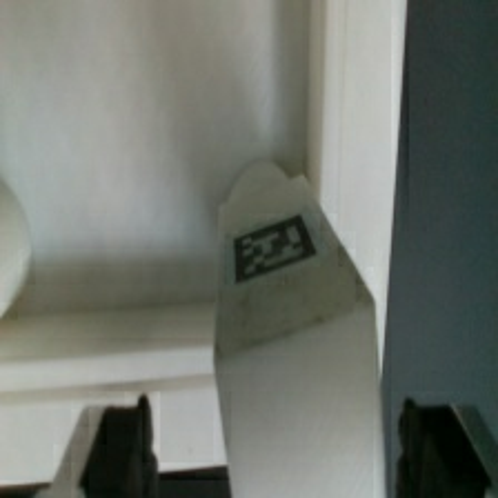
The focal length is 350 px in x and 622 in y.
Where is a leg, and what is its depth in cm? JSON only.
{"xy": [301, 334], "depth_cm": 6.6}
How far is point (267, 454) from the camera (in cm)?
7.0
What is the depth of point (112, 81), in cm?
13.9
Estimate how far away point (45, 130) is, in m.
0.140
